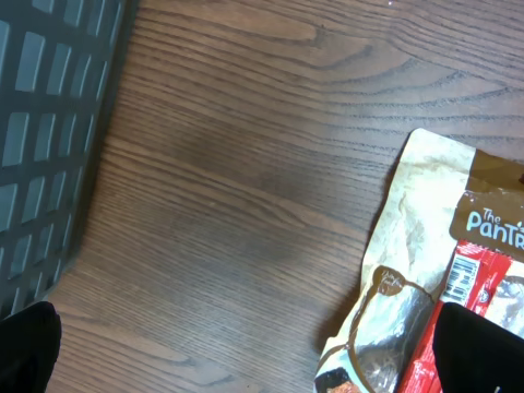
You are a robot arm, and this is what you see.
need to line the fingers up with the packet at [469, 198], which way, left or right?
right

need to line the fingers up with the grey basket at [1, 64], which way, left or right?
left

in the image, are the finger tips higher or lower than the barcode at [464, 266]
lower

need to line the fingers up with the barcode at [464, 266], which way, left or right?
right

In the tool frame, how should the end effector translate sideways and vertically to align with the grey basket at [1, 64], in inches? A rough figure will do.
left 4 in, then up 2 in

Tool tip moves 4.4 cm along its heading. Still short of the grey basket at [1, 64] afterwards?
yes

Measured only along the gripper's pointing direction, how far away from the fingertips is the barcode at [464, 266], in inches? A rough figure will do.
4 in

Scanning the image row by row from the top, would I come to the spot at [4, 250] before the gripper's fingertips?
yes

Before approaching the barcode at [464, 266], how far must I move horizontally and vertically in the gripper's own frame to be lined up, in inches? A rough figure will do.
right 6 in, then down 3 in

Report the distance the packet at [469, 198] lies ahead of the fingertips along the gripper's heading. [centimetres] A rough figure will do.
14 cm

